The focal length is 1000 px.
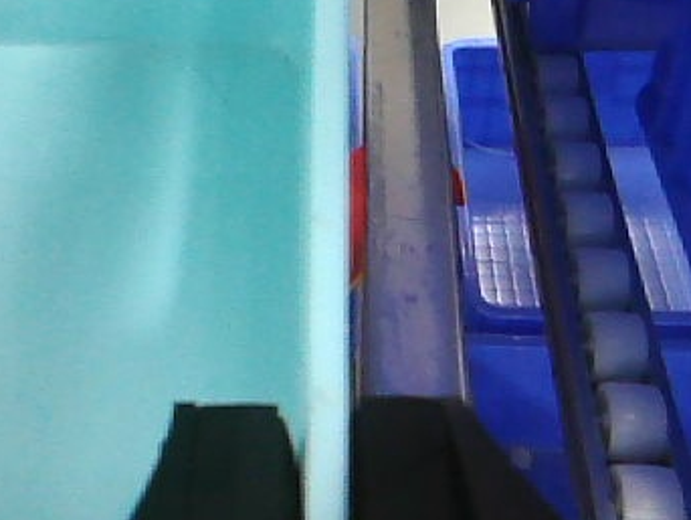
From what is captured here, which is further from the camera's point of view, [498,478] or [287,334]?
[287,334]

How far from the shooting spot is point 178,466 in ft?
0.32

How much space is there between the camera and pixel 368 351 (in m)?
0.39

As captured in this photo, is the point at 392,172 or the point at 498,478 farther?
the point at 392,172

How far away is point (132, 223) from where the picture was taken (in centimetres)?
21.3

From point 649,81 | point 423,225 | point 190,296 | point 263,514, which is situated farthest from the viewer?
point 649,81

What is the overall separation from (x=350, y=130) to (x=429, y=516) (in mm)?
49

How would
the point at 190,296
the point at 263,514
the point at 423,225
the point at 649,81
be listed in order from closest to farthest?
the point at 263,514 < the point at 190,296 < the point at 423,225 < the point at 649,81

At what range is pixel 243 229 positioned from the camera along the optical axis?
21.4 cm

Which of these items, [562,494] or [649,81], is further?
[649,81]

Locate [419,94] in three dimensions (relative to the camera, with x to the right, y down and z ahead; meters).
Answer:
(0.036, -0.081, 0.491)

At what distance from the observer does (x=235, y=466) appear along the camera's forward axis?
0.317 feet

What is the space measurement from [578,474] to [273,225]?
241mm

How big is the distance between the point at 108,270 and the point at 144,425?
0.113ft

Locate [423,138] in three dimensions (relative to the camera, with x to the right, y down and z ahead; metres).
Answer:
(0.036, -0.057, 0.469)

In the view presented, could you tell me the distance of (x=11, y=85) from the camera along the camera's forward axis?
0.738 ft

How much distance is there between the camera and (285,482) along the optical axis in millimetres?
95

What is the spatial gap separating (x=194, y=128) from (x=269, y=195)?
0.02 m

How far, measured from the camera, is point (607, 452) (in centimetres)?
40.3

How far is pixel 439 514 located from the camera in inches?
3.67

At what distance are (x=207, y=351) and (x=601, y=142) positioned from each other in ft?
1.17

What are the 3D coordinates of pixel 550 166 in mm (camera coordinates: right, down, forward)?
(104, -48, 515)

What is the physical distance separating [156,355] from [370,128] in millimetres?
286
